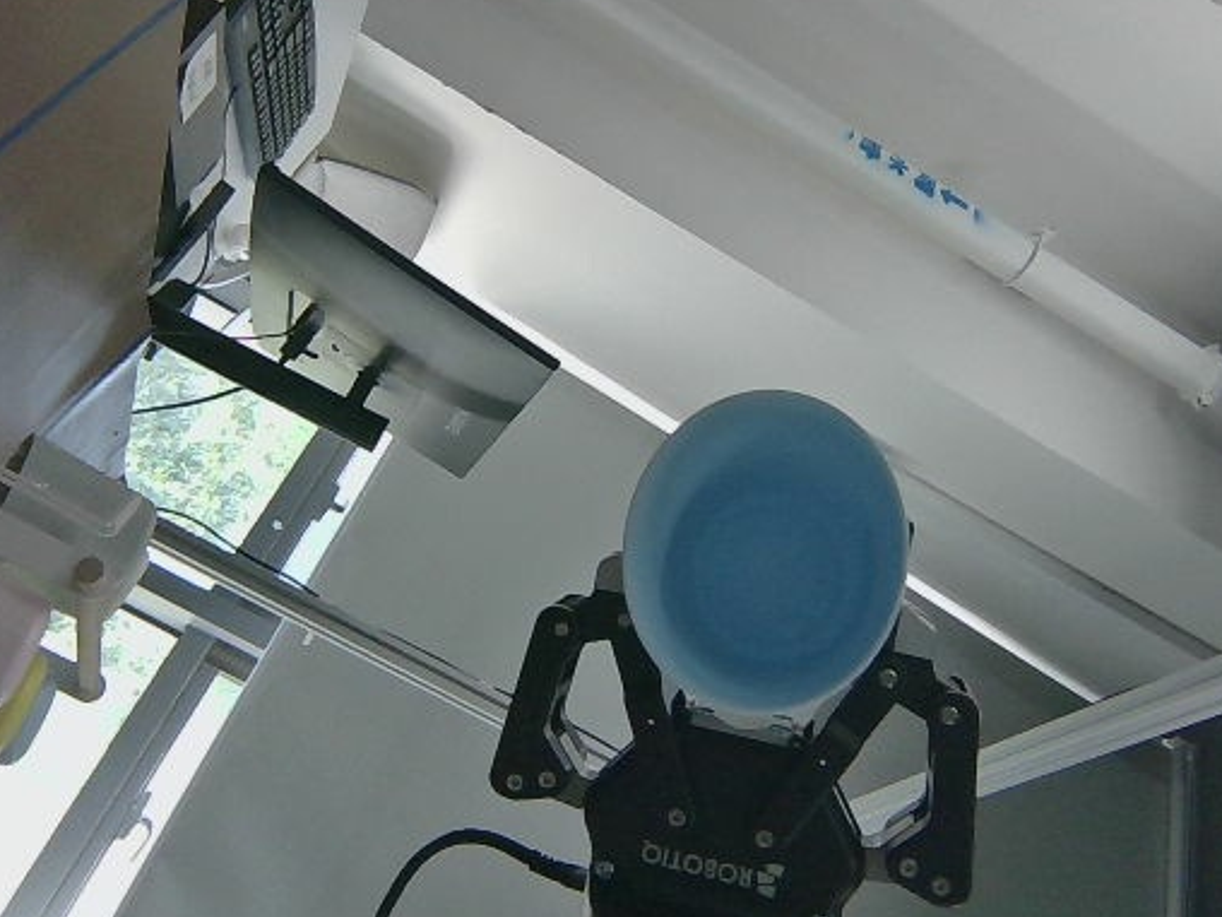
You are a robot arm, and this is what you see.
To get to the spot where the dark monitor at pixel (388, 338) is, the keyboard at pixel (270, 22) should go, by the camera's axes, 0.14 m right, 0.33 m down and 0.05 m back.
Moving the dark monitor at pixel (388, 338) over to the pale blue IKEA cup at pixel (763, 547) requires a horizontal shift in the frame to the right.
The way the pale blue IKEA cup at pixel (763, 547) must go, vertically in the frame, to land at the dark monitor at pixel (388, 338) is up.
Pushing the pale blue IKEA cup at pixel (763, 547) to the keyboard at pixel (270, 22) moves it, in depth from the camera, farther
